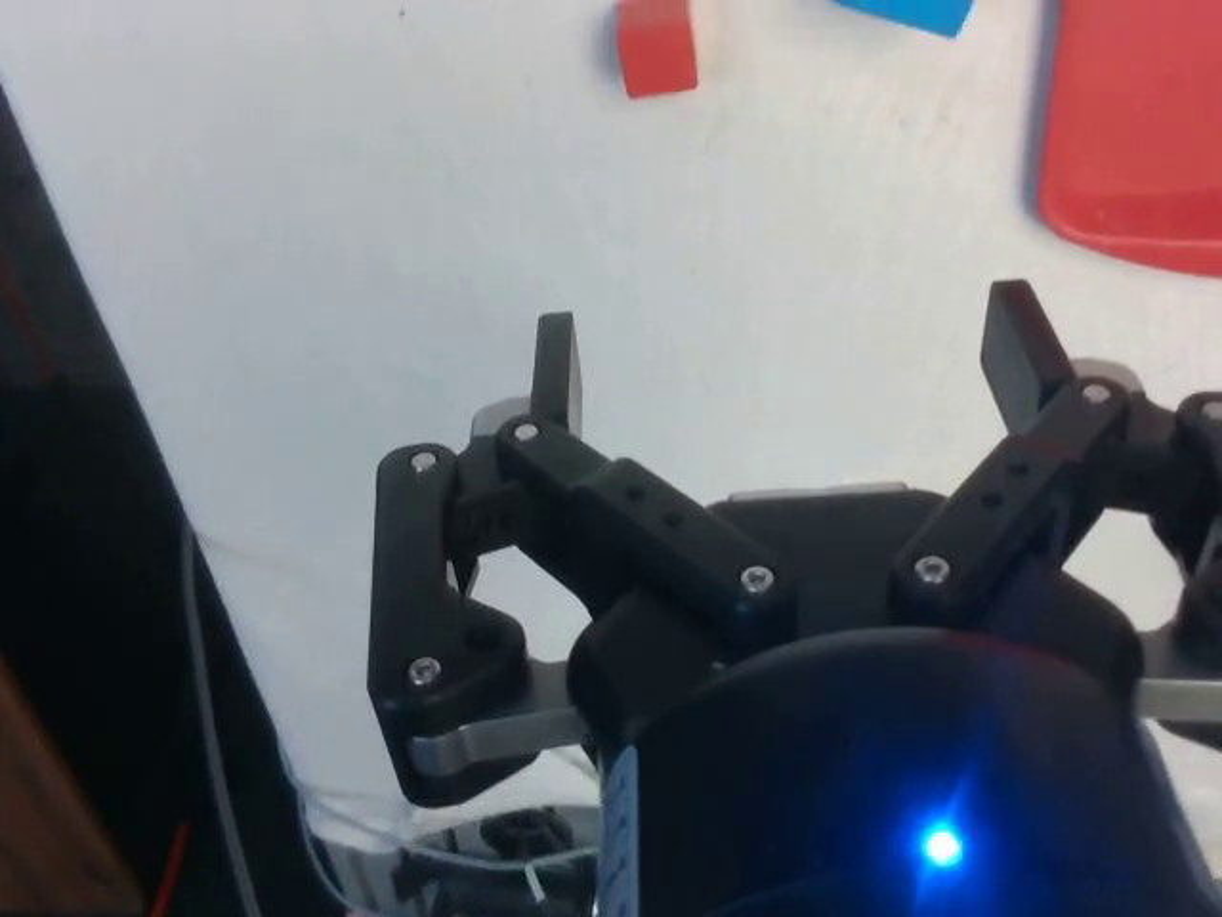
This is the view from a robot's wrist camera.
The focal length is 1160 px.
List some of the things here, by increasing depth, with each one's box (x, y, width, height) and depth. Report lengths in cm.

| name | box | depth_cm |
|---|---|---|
| red cube | [617, 0, 82, 97] | 44.9 |
| red plastic tray | [1041, 0, 181, 275] | 50.7 |

